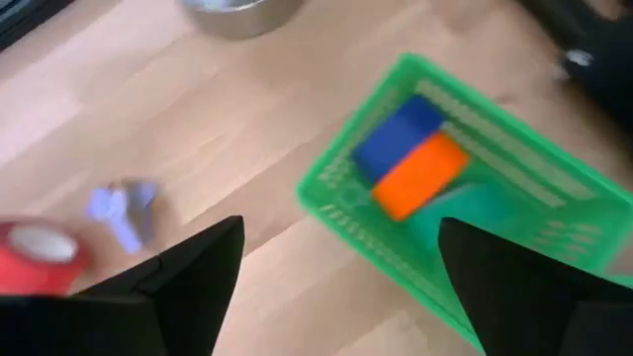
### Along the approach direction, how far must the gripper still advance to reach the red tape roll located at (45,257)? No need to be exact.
3 inches

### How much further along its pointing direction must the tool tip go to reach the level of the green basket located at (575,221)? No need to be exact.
3 inches

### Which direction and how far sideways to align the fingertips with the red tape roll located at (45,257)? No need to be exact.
left 8 inches

